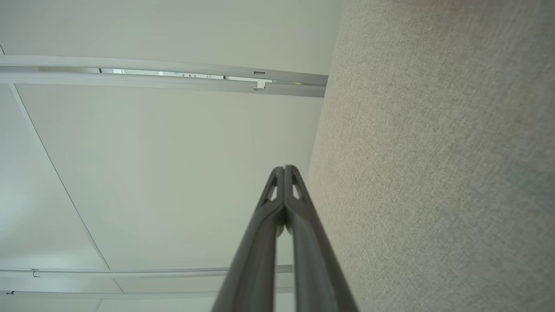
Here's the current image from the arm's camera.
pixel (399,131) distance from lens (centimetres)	19
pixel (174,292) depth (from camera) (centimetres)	126
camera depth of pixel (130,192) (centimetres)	86
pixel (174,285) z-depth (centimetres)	123
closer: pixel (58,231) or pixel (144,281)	pixel (58,231)
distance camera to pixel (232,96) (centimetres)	70
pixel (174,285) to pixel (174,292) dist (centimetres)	7
